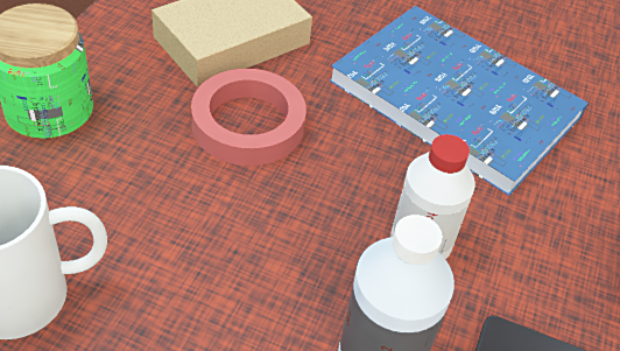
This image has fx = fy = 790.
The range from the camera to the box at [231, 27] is 0.814 m.
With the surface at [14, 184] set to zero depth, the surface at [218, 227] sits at 0.107 m.
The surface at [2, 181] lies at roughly 0.583 m from the camera.
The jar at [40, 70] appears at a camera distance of 0.679 m.
